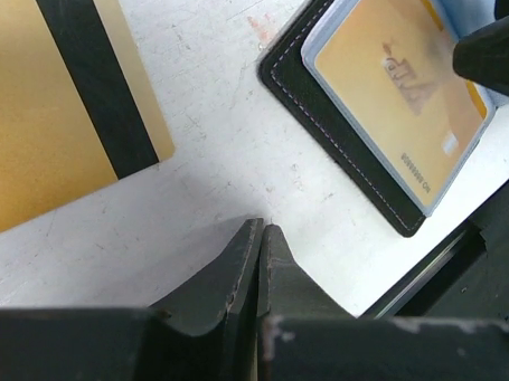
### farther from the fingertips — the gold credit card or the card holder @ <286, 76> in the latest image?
The gold credit card.

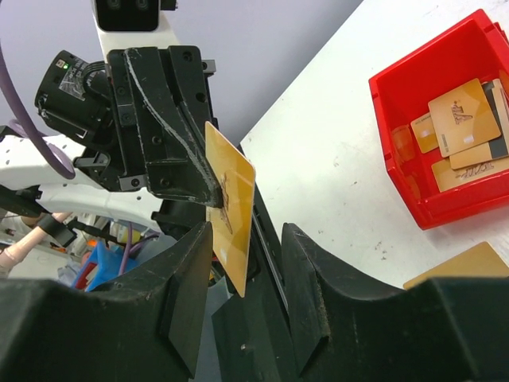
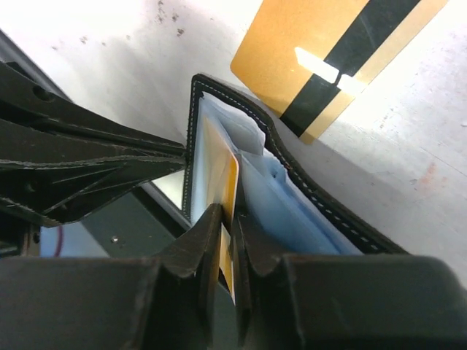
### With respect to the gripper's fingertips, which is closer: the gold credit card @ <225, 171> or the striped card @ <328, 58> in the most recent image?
The gold credit card.

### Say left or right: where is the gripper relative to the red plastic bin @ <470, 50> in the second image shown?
Left.

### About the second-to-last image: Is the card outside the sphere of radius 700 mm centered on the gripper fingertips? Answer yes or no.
No.

